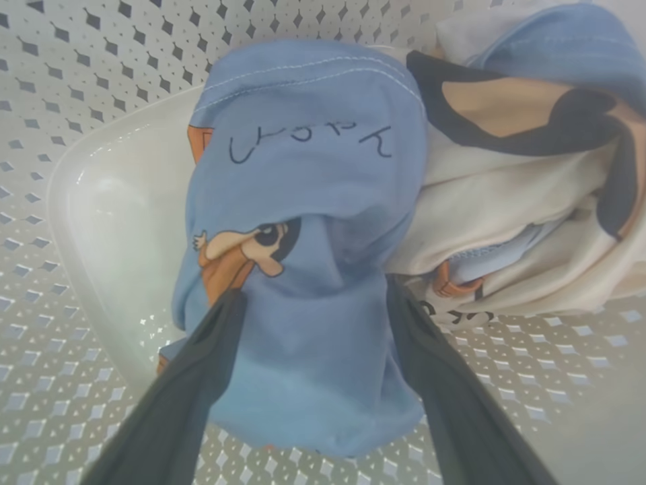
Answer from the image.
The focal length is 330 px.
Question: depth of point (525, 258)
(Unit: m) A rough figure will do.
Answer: 0.13

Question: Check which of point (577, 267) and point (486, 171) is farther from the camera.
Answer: point (486, 171)

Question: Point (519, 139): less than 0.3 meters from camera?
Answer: yes

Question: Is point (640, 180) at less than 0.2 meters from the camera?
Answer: yes

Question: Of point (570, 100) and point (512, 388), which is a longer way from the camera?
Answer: point (512, 388)

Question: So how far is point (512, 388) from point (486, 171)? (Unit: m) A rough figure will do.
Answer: 0.11

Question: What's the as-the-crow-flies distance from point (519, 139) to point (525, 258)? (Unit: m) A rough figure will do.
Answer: 0.05

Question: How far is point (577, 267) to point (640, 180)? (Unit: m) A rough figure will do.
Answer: 0.04

